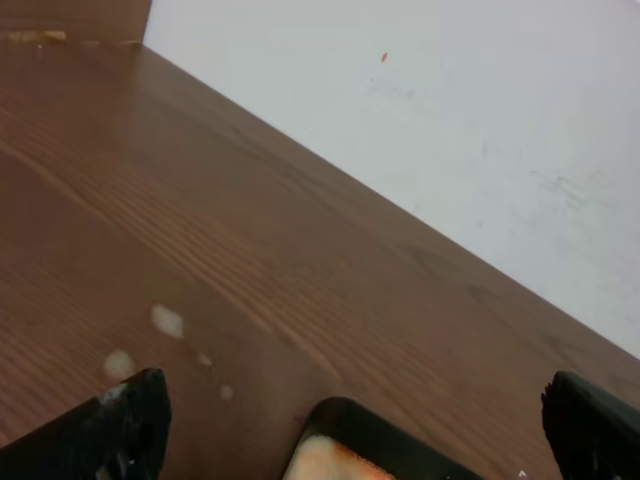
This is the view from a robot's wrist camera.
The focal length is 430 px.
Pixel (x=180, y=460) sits 234 millimetres from the camera.
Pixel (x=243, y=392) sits 281 millimetres from the camera.
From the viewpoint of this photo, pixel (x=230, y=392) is 277 millimetres away.
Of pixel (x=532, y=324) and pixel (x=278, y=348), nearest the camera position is pixel (x=278, y=348).
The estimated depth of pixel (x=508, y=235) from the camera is 561 millimetres.
